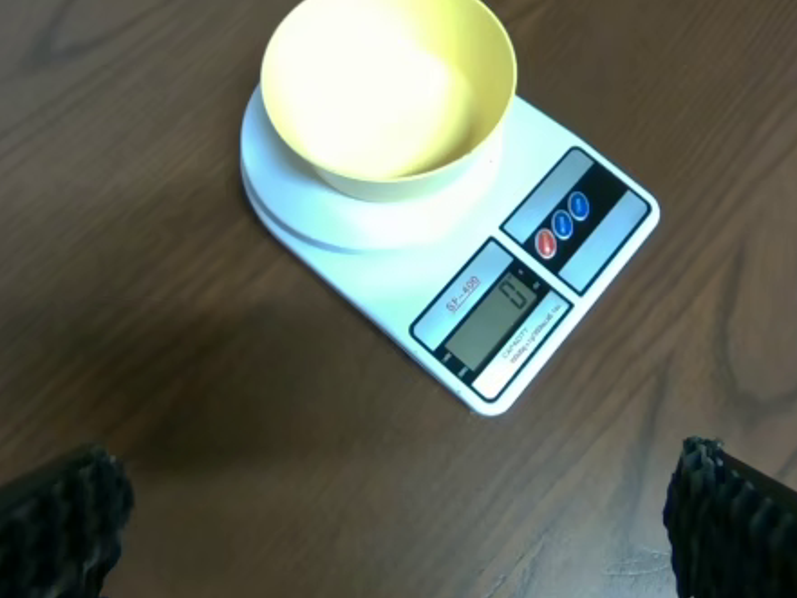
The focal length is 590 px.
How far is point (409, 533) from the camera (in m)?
0.277
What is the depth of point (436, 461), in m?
0.288
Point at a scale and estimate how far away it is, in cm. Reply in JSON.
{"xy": [476, 266], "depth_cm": 30.1}
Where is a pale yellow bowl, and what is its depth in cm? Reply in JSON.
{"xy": [387, 67], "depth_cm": 31.4}
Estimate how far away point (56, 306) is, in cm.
32.6
